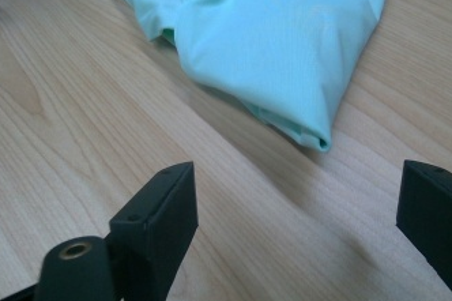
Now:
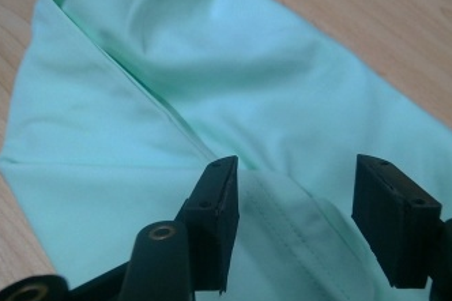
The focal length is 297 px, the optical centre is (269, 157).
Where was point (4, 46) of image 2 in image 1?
out of view
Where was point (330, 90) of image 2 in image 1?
out of view
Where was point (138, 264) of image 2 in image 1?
on the gripper
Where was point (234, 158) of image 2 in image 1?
on the gripper
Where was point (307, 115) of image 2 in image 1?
out of view
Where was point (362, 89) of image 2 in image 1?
out of view
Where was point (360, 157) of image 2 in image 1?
on the gripper
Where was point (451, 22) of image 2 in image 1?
out of view
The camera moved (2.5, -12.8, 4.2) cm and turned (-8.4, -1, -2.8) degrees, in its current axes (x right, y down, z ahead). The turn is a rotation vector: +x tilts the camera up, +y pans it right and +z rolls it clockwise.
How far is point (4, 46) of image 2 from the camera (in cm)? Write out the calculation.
In image 1: out of view, so can't triangulate
Depth ≈ 15.9 cm
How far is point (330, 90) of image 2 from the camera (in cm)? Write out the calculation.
In image 1: out of view, so can't triangulate
Depth ≈ 14.7 cm
